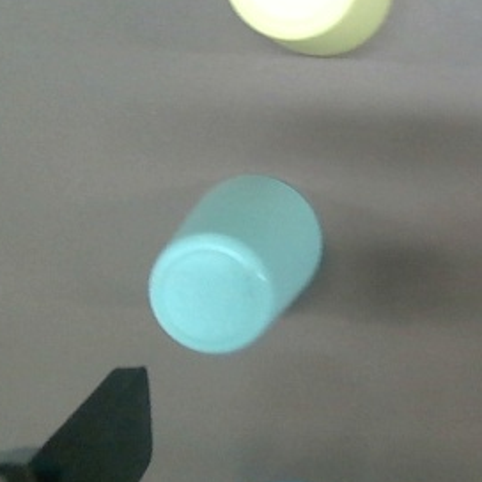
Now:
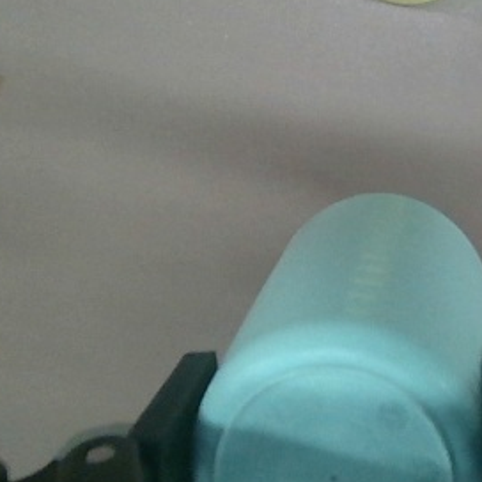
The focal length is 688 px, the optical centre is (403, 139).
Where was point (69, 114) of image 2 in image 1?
[11, 210]
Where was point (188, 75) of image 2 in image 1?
[122, 156]
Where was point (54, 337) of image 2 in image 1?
[31, 431]
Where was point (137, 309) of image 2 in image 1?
hidden
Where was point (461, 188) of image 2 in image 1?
[414, 233]
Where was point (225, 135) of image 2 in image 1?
[169, 211]
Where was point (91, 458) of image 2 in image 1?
on the gripper
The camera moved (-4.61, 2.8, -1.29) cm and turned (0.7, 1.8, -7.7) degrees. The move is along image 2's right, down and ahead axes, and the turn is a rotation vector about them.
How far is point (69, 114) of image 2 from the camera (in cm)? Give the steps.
Same point in image 1: (11, 210)
Lens distortion: small
With the camera's turn undone = (11, 210) rotated by (-0.7, -1.8, 7.7) degrees = (-25, 164)
Shift in x = -25 - 69 = -94 px
Pixels from centre = -25 - 403 = -428 px
Depth = (focal length · move right - pixels from centre · move ahead) / shift = (688 · (-4.61) - (-428) · (-1.29)) / (-94) = (-3171.68 - 552.12) / (-94) = -3723.8 / (-94) = 39.6 cm
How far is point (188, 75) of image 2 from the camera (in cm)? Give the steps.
Same point in image 1: (122, 156)
Lens distortion: small
With the camera's turn undone = (122, 156) rotated by (-0.7, -1.8, 7.7) degrees = (96, 125)
Shift in x = 96 - 188 = -92 px
Pixels from centre = 96 - 403 = -307 px
Depth = (focal length · move right - pixels from centre · move ahead) / shift = (688 · (-4.61) - (-307) · (-1.29)) / (-92) = (-3171.68 - 396.03) / (-92) = -3567.71 / (-92) = 38.8 cm
